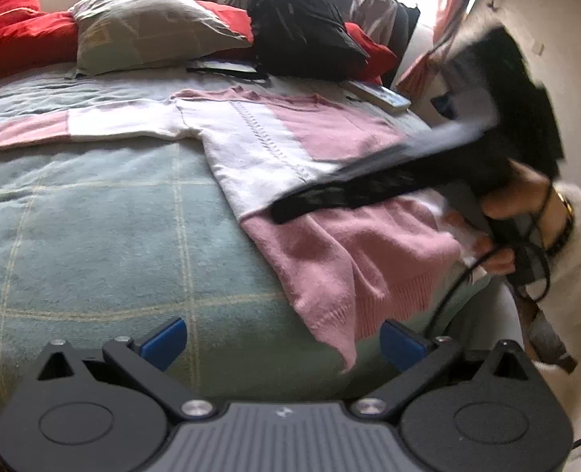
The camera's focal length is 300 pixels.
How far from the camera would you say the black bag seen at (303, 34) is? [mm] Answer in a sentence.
The distance from the camera to the black bag seen at (303, 34) is 659 mm.

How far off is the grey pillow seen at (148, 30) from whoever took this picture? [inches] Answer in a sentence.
Looking through the camera, the grey pillow seen at (148, 30) is about 21.0 in away.

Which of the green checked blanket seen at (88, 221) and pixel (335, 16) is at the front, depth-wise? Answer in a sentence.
In the depth comparison of the green checked blanket seen at (88, 221) and pixel (335, 16), the closer one is the green checked blanket seen at (88, 221).

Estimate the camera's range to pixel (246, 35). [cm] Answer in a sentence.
Pixel (246, 35) sits 73.9 cm from the camera.

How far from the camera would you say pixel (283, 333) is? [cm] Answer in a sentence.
Looking through the camera, pixel (283, 333) is about 22.6 cm away.

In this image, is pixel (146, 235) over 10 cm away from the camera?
yes

